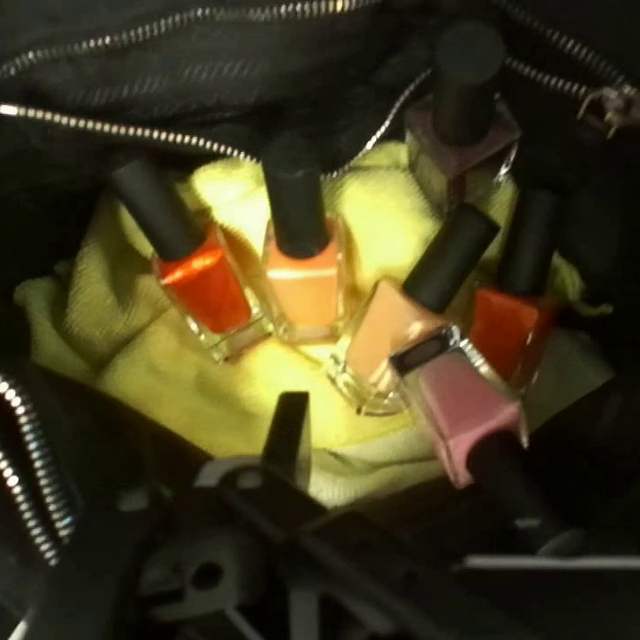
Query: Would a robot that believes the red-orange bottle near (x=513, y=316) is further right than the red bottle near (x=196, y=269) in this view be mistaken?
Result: no
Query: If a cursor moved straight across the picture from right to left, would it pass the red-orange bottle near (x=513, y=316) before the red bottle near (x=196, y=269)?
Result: yes
